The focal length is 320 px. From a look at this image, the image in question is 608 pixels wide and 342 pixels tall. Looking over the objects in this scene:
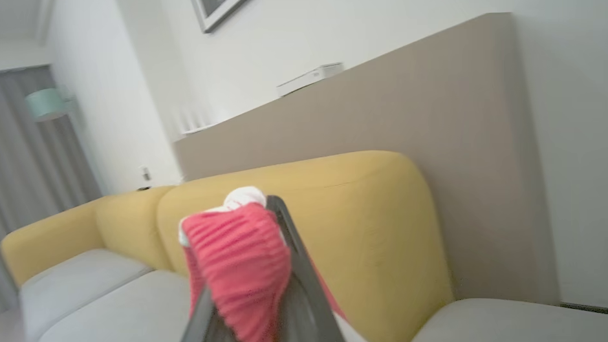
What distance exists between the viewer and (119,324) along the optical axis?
918 millimetres

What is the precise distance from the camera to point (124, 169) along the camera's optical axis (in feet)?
7.897

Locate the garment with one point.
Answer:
[242, 272]

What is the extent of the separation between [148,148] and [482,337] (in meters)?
1.973

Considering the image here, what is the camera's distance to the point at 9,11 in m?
2.376

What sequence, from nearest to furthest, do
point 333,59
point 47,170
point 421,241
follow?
point 421,241, point 333,59, point 47,170

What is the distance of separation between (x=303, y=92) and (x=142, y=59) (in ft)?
3.754

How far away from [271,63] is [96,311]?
126.8 centimetres

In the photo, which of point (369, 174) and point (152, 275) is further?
point (152, 275)

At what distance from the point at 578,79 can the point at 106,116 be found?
2.655 m

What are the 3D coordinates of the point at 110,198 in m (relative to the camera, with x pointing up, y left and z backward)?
(-0.207, 1.451, -2.194)

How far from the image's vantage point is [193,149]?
1640 mm

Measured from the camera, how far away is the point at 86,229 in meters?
2.234

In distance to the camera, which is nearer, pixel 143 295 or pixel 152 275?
pixel 143 295

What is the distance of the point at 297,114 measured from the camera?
1101 millimetres

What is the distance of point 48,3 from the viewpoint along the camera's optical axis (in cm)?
237.0

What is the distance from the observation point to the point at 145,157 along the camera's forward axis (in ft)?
6.689
